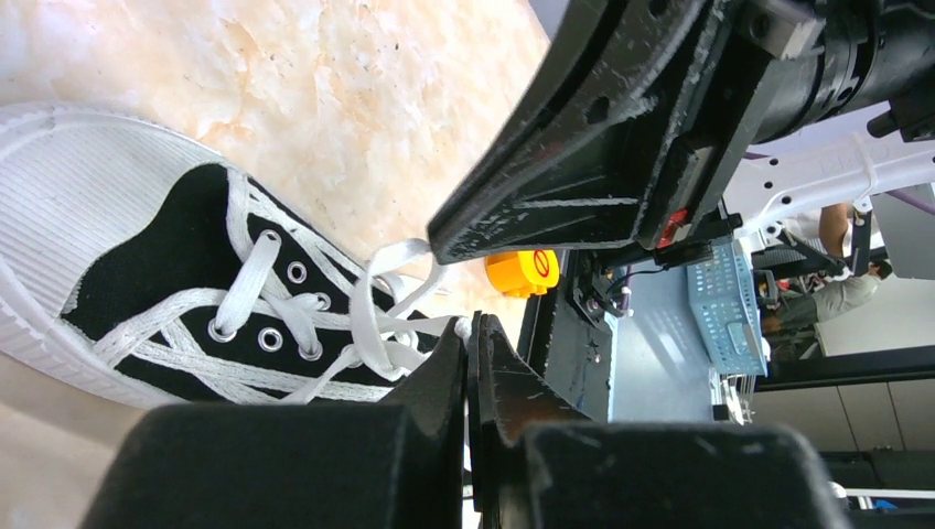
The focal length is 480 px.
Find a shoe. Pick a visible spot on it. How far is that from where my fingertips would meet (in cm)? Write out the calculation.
Where the fingertips would meet: at (474, 326), depth: about 14.9 cm
Shoe: at (183, 298), depth: about 14.9 cm
Ahead = object depth - fingertip depth = 14.9 - 14.9 = 0.0 cm
Right of the fingertips: about -9.2 cm
Down from the fingertips: about -0.9 cm
Total distance = sqrt(ahead^2 + right^2 + down^2) = sqrt(0.0^2 + (-9.2)^2 + (-0.9)^2) = 9.2 cm
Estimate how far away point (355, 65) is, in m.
0.309
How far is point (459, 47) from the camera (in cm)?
42.3
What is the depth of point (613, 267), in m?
0.517
